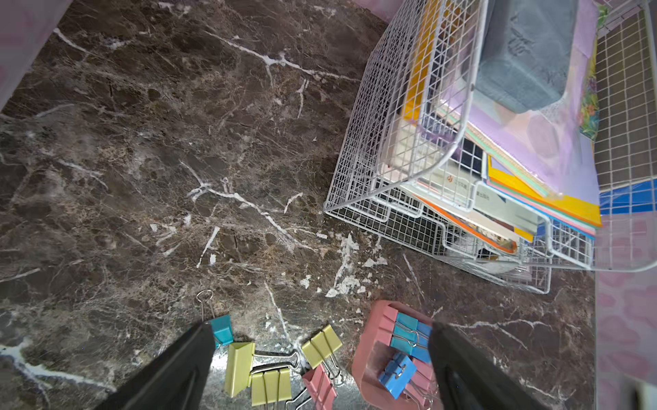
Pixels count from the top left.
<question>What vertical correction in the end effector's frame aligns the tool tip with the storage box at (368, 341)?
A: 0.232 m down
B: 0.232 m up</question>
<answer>A</answer>
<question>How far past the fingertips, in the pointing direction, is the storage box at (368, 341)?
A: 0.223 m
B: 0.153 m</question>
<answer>B</answer>
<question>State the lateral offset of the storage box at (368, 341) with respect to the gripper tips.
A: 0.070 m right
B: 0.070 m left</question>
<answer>A</answer>
